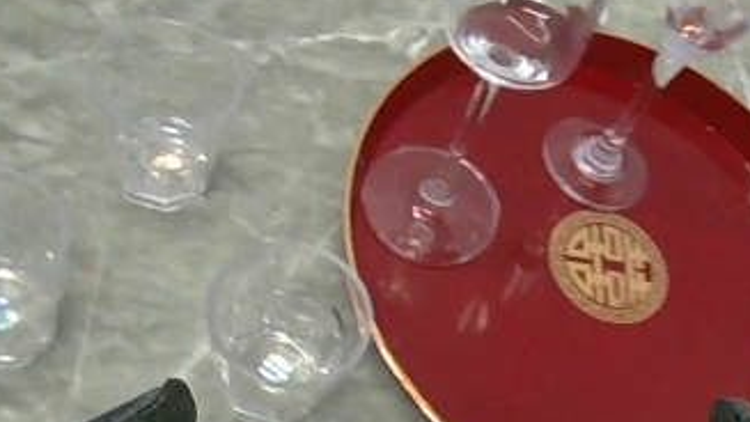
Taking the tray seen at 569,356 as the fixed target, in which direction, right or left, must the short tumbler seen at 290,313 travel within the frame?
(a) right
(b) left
(a)
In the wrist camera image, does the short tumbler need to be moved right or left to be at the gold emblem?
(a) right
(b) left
(a)
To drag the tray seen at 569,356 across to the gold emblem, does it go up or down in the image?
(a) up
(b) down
(a)
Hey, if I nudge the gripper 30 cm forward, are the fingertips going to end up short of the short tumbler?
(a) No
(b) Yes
(a)
